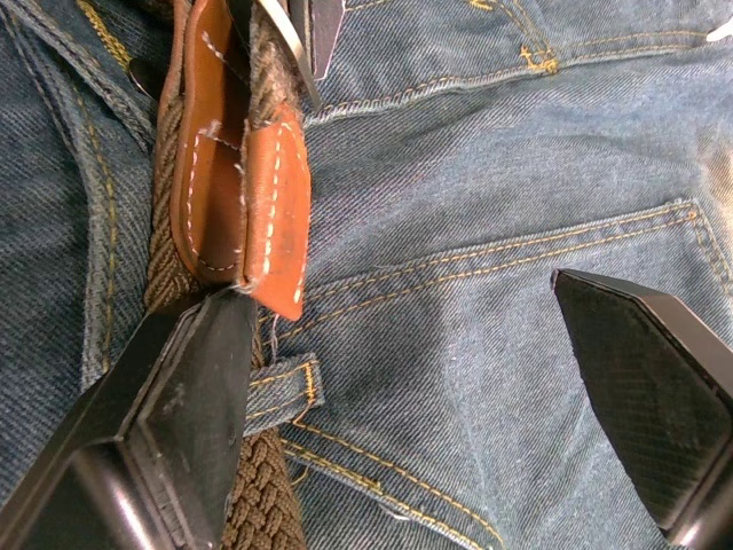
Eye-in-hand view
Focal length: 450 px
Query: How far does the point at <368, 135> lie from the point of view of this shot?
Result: roughly 14.3 centimetres
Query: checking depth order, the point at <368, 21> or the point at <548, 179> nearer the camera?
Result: the point at <368, 21>
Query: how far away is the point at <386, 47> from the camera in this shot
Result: roughly 15.1 centimetres
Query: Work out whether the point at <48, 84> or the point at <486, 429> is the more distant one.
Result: the point at <486, 429>
